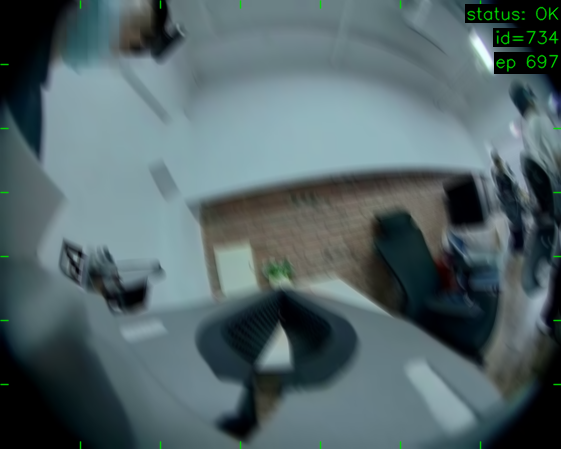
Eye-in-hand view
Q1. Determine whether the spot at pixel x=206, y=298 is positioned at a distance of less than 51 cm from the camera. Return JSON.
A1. {"estimate": false}

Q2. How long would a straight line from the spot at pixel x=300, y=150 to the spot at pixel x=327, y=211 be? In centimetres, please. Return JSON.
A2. {"estimate_cm": 46.7}

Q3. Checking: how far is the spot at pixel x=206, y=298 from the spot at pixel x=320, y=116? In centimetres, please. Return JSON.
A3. {"estimate_cm": 162.3}

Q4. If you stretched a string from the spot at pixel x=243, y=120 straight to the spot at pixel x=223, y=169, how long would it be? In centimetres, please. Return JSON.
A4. {"estimate_cm": 46.1}

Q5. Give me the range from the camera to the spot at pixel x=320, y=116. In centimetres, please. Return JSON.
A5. {"estimate_cm": 87.9}

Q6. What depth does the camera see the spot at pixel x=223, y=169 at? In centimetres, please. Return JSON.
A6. {"estimate_cm": 81.8}

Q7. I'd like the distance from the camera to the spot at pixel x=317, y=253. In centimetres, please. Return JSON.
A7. {"estimate_cm": 87.2}

